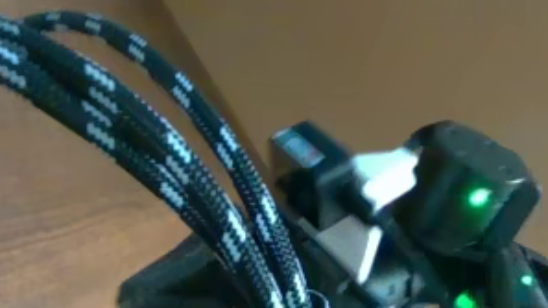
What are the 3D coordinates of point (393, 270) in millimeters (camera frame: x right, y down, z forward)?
(70, 67, 343)

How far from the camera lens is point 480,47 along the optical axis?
3.205ft

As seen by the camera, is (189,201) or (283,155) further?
(283,155)

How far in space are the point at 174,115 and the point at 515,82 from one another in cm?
55.3

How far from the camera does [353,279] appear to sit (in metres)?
0.30

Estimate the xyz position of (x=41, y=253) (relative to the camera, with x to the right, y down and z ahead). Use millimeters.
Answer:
(-210, 91, 558)

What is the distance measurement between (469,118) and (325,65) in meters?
0.27

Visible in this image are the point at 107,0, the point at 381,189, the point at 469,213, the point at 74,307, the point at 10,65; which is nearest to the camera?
the point at 10,65

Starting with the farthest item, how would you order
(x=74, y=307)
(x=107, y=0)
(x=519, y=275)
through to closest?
1. (x=107, y=0)
2. (x=74, y=307)
3. (x=519, y=275)

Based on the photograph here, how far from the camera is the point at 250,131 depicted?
44.78 inches

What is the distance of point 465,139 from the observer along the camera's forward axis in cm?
35.1

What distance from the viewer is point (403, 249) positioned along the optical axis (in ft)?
1.15

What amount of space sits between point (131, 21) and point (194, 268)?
74.7cm

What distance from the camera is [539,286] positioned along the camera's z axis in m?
0.39

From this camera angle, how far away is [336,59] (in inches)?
41.88

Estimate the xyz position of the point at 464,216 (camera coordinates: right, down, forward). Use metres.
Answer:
(0.108, 0.035, 0.334)

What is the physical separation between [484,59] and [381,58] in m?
0.17

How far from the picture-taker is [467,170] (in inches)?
12.80

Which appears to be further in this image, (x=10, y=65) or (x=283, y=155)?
(x=283, y=155)

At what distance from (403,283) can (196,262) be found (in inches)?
4.74

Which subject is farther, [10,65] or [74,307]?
[74,307]

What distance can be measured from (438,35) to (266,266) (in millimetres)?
979

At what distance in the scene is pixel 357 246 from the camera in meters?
0.30
